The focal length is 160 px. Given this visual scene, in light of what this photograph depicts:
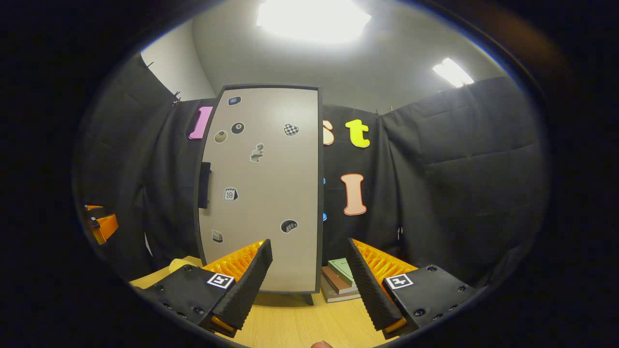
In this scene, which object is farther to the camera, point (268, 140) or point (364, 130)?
point (364, 130)

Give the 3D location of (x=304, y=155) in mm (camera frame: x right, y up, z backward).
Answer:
(-15, 68, -416)

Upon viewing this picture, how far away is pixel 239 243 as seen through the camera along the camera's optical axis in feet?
1.150

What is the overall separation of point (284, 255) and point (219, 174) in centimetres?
30.7

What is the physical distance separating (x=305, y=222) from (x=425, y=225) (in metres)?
0.760

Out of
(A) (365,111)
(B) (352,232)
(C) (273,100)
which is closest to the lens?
(C) (273,100)

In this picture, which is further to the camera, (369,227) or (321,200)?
(369,227)

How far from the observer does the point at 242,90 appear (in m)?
0.430

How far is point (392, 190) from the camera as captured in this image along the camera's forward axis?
95.7 cm

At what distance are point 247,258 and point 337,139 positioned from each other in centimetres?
108.7

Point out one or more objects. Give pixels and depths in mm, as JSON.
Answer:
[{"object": "handle", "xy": [205, 185], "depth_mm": 360}, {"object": "books", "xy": [343, 274], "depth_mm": 486}, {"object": "cabinet", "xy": [263, 188], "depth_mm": 387}]

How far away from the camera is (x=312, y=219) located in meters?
0.390

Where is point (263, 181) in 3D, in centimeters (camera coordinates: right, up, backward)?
(-12.2, -1.4, -39.0)

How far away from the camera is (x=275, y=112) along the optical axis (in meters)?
0.427

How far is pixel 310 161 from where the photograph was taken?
41.6 centimetres

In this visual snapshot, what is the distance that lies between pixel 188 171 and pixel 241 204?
75.7 cm

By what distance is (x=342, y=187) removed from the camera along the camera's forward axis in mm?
1005

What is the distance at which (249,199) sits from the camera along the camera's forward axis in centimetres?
37.7
